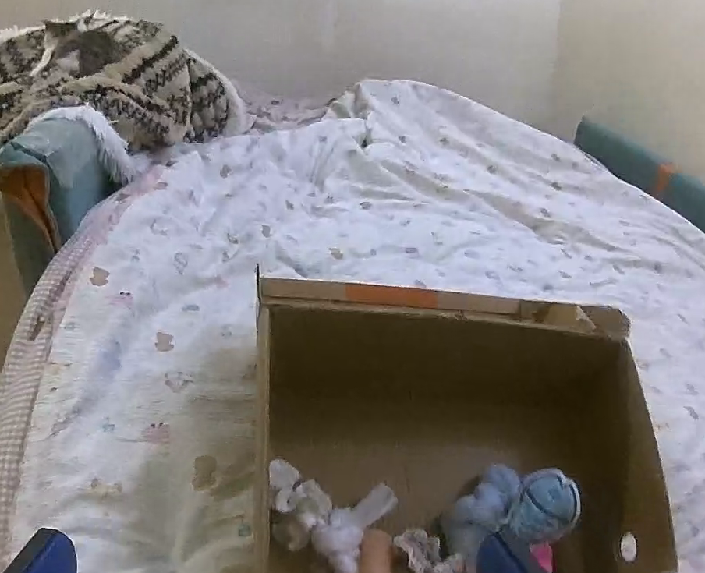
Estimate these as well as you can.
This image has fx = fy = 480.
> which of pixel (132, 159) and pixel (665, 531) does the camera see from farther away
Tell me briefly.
Looks like pixel (132, 159).
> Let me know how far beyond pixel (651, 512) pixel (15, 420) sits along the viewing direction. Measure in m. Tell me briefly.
About 0.055 m further away.
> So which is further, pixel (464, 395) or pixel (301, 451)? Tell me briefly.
The farther one is pixel (464, 395).
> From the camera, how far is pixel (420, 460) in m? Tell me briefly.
0.344 m from the camera.
